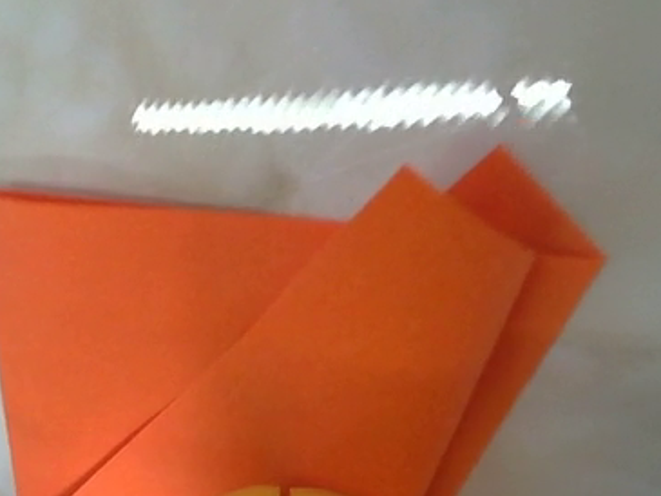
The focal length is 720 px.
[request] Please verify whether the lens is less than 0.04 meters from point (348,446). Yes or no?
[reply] no
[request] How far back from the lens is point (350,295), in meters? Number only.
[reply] 0.075
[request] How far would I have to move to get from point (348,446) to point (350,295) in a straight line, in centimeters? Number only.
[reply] 1.8
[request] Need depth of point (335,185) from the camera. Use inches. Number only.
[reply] 3.0
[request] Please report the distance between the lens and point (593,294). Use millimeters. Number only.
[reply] 70
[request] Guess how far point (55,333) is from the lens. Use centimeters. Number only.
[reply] 9.2
